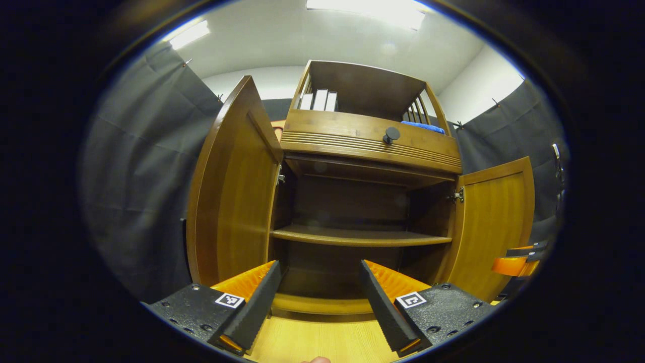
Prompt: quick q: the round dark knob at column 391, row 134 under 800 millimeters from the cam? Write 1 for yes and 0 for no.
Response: 1

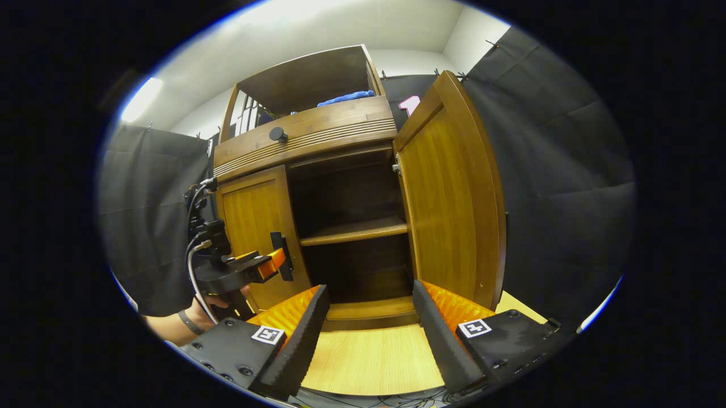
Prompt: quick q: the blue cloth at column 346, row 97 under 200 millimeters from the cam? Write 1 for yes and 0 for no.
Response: 0

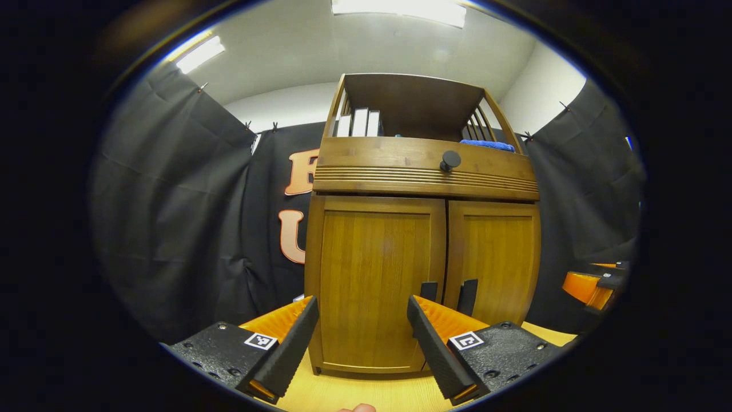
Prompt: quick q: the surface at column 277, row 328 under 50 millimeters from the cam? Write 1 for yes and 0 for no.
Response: 0

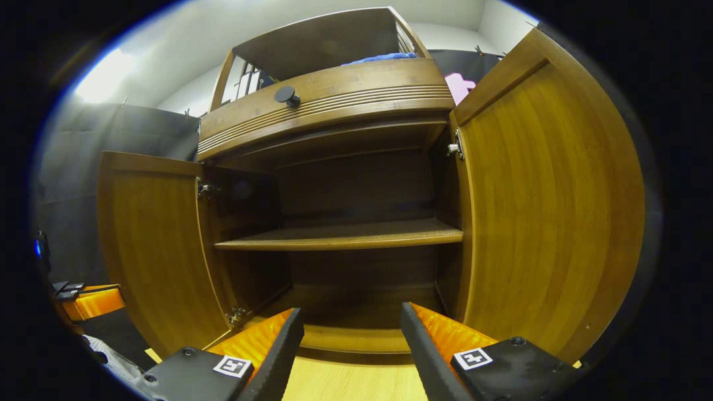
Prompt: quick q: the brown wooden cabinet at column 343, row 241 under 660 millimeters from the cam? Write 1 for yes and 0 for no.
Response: 1

